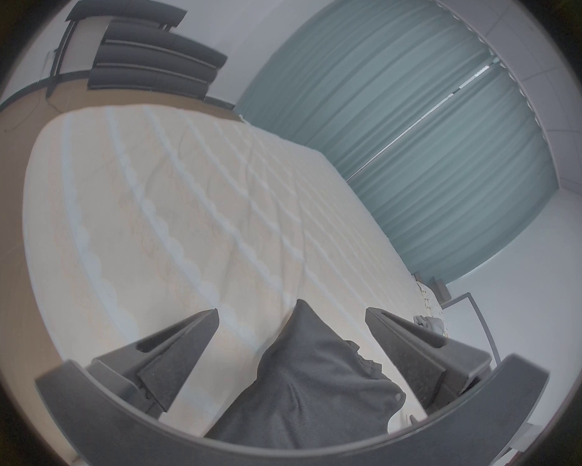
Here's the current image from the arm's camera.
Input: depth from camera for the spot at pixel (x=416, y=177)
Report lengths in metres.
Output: 1.183 metres, roughly.
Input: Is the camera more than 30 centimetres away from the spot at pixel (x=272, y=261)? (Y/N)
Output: N
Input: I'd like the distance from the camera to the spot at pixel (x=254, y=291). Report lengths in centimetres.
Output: The spot at pixel (x=254, y=291) sits about 18.3 centimetres away.
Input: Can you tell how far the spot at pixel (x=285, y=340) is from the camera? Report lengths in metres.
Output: It's 0.156 metres away.
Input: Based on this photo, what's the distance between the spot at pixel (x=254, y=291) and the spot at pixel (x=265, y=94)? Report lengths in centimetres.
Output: Around 204.5 centimetres, point to point.
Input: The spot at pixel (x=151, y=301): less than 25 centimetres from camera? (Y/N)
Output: Y
